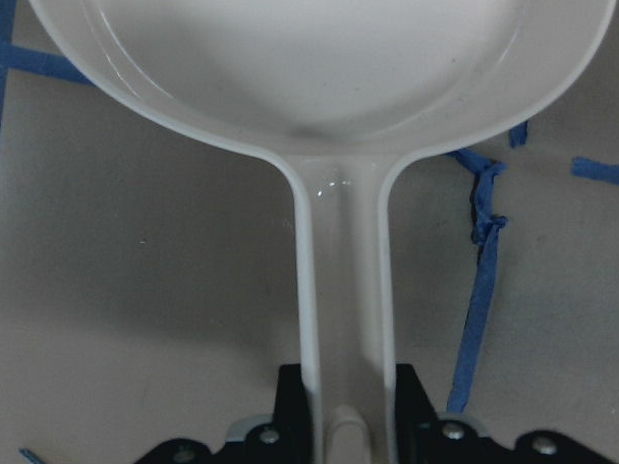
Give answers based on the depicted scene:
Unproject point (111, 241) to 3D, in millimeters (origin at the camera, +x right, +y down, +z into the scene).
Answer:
(-91, 4, 217)

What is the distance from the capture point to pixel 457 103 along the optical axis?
0.205 m

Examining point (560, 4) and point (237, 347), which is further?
point (237, 347)

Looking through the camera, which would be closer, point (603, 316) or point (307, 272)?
point (307, 272)

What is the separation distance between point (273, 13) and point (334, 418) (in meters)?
0.165

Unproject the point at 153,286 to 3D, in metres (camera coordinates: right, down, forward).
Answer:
(-0.073, 0.025, 0.220)

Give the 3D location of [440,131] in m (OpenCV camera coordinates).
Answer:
(0.051, -0.039, 0.182)

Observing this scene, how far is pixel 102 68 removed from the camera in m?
0.168

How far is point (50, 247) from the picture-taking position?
21.5 centimetres

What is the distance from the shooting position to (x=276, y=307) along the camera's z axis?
225mm

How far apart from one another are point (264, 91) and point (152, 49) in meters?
0.049

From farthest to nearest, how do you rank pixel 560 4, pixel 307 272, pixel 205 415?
pixel 205 415, pixel 560 4, pixel 307 272

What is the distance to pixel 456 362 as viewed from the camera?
234mm

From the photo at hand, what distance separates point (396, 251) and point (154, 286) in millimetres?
115

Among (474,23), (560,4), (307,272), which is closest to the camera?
(307,272)

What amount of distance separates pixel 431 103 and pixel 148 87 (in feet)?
0.397

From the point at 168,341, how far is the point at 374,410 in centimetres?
12.0

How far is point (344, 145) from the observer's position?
19.0 cm

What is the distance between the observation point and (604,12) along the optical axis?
165 millimetres

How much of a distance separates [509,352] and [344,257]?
0.136 meters

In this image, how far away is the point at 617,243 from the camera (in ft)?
0.763

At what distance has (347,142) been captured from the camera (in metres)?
0.197
